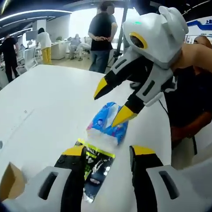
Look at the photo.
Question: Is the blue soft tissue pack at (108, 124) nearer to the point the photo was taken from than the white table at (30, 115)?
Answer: Yes.

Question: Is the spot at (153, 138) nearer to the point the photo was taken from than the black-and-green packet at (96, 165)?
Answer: No.

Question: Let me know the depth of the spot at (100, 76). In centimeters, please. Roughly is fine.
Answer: 56 cm.

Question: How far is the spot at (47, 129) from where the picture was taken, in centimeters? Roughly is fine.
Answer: 27 cm.

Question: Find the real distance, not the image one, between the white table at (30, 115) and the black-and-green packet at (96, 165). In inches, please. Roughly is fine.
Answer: 13 in.

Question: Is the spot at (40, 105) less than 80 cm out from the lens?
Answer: Yes.

